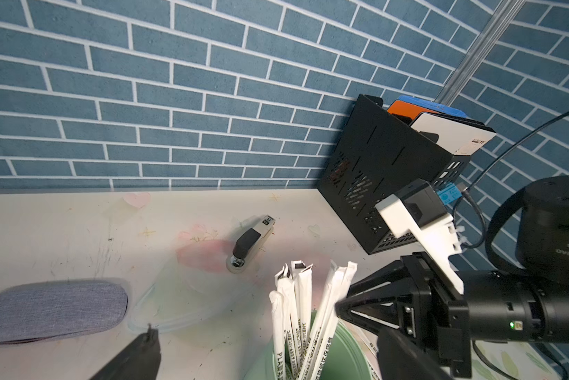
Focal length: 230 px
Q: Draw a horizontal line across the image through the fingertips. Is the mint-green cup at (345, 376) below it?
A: yes
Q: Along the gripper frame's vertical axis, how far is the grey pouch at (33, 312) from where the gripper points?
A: 15.7 cm down
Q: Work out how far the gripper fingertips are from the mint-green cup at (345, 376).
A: 20.2 cm
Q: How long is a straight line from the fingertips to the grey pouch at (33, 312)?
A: 36.0 cm
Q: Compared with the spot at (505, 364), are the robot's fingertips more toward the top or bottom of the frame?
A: top
